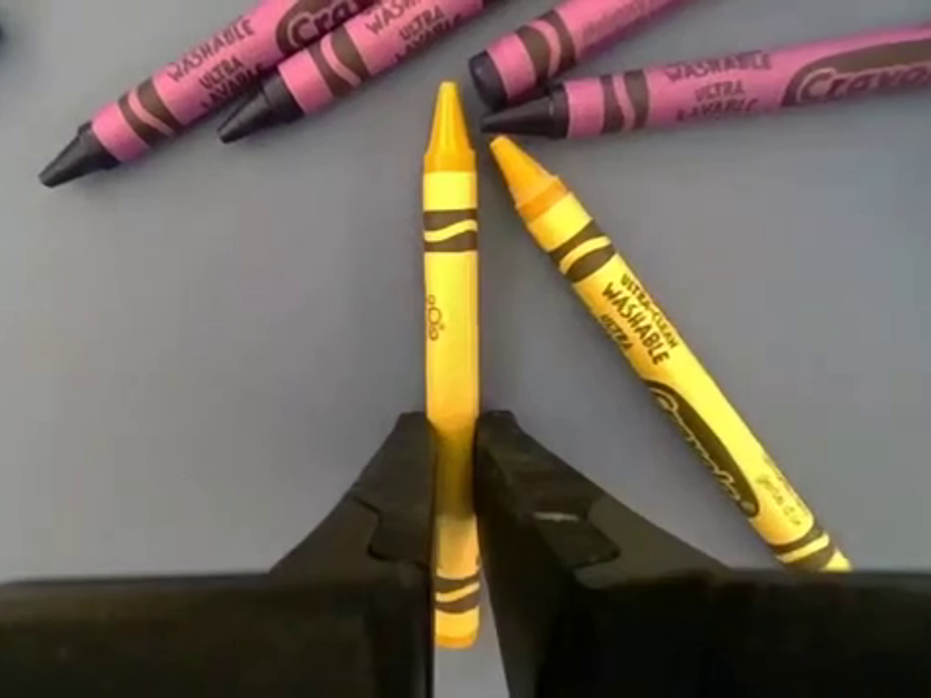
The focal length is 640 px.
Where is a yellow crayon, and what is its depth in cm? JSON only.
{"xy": [449, 272], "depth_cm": 9.4}
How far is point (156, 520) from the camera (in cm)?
11.1
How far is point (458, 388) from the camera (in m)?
0.097
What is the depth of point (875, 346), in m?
0.095
